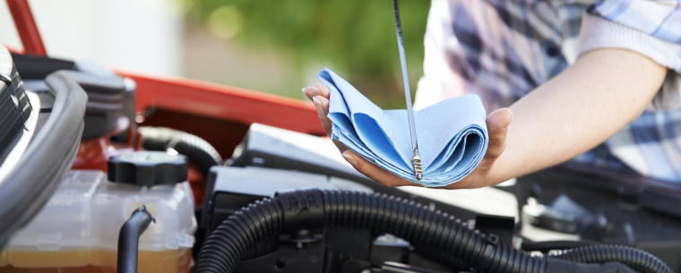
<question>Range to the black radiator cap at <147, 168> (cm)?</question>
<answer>118 cm, roughly.</answer>
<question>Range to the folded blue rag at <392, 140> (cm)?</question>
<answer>105 cm, roughly.</answer>
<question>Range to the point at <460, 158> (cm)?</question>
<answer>105 cm, roughly.</answer>
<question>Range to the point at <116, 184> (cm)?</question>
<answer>120 cm, roughly.</answer>
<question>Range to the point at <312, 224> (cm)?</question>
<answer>117 cm, roughly.</answer>
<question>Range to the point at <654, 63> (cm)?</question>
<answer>126 cm, roughly.</answer>
